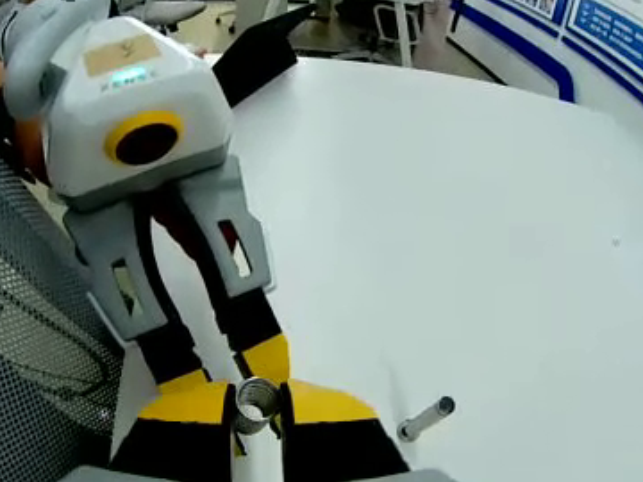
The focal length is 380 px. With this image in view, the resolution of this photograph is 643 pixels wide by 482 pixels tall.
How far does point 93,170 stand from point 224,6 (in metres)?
4.43

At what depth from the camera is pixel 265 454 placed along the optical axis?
210mm

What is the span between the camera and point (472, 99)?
0.64 m

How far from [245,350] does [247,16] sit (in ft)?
8.22

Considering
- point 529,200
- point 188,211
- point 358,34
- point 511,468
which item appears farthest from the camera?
point 358,34

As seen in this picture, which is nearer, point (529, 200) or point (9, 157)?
point (9, 157)

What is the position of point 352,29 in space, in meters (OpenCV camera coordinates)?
(0.261, -1.435, 2.296)

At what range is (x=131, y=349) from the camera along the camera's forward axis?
0.24 m

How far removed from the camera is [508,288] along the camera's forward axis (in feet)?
1.11

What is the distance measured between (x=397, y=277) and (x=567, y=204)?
1.076 feet

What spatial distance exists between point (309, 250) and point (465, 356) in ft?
0.53

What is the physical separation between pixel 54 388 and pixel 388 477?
0.764 ft

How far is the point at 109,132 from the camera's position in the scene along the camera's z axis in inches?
3.91

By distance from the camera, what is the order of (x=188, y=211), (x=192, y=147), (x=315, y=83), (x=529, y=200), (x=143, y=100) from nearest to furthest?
1. (x=143, y=100)
2. (x=192, y=147)
3. (x=188, y=211)
4. (x=529, y=200)
5. (x=315, y=83)

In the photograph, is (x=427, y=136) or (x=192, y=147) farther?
(x=427, y=136)

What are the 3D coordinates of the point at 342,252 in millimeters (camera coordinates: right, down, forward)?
(18, 10, 335)

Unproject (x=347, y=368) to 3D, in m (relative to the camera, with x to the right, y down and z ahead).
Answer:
(0.021, 0.092, 0.261)

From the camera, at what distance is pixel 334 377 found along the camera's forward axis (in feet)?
0.84

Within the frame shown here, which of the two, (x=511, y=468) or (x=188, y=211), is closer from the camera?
(x=188, y=211)

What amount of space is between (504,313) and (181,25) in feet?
11.90

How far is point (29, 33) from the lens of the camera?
0.278 ft

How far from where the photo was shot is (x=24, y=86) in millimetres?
88

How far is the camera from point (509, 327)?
0.31 m
